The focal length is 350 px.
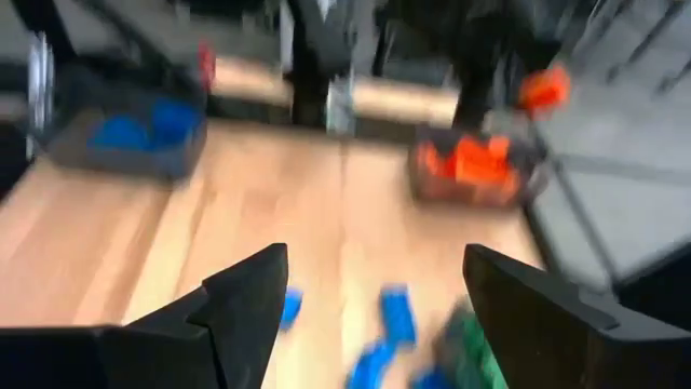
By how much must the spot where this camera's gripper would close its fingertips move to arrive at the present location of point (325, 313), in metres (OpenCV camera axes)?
(-0.035, 0.120, 0.303)

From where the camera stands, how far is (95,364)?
35 mm

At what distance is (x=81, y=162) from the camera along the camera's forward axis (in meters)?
0.44

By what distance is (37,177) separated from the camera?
17.92 inches

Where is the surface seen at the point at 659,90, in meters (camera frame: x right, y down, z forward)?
(2.762, -0.939, 3.055)

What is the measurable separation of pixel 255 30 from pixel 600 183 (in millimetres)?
2505

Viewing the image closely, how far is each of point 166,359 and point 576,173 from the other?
8.404 ft

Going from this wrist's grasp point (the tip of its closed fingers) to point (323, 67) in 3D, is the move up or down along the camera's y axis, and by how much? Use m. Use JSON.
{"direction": "up", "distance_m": 0.203}

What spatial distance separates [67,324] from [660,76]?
4462 millimetres

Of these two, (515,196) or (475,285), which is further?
(515,196)

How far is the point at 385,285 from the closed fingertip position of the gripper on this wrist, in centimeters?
35.6

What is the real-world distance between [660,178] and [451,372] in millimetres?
2743

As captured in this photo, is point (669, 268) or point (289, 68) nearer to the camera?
point (289, 68)

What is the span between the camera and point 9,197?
431mm

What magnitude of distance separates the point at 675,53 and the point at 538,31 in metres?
4.61

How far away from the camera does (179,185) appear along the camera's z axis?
490 millimetres

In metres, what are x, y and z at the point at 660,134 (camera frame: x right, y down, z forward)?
(2.361, -0.467, 2.601)

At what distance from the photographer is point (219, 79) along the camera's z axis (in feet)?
2.16

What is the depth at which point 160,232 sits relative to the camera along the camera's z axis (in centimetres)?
43.9

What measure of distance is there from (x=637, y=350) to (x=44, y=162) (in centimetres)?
62.3

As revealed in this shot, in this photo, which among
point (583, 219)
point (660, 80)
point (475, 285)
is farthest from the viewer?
point (660, 80)

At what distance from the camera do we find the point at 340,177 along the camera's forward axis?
55.6 cm

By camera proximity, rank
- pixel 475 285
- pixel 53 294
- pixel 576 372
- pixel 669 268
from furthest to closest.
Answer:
pixel 669 268 > pixel 53 294 > pixel 475 285 > pixel 576 372

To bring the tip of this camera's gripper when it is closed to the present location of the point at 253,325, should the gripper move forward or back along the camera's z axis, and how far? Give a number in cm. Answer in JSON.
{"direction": "back", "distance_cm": 3.5}

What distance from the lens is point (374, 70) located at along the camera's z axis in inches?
92.74

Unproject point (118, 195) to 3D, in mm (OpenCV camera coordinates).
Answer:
(-304, -2, 462)

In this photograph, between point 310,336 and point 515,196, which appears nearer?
point 310,336
